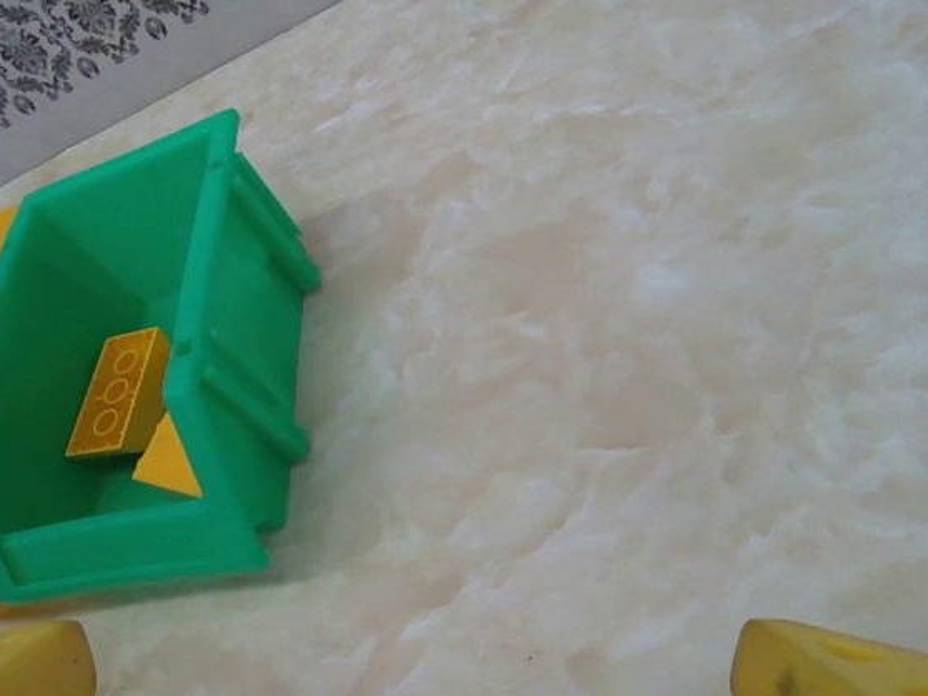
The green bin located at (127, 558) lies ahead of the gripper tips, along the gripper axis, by 11.6cm.
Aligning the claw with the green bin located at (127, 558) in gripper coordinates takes 10.0cm to the left and 7.6cm down.
